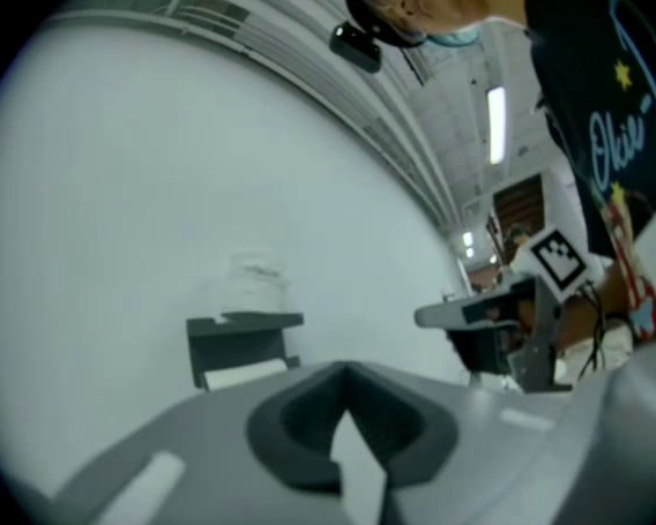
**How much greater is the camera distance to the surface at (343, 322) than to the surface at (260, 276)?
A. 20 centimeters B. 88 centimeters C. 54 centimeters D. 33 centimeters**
A

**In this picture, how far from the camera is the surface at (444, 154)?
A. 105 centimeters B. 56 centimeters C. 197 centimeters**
C

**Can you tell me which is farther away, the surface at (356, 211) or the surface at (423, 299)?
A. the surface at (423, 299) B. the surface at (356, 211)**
A

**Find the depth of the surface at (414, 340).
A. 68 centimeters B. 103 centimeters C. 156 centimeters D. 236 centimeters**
A

